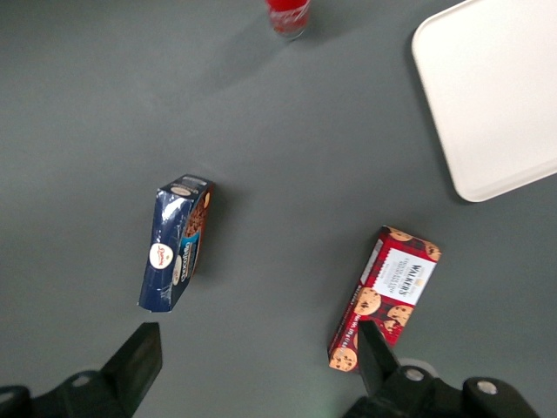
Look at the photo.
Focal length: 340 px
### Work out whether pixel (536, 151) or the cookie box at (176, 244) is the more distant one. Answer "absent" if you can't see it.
pixel (536, 151)

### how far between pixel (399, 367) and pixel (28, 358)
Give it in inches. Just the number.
26.3

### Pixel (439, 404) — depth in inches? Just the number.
3.8

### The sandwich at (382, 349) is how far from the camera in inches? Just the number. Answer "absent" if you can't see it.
absent

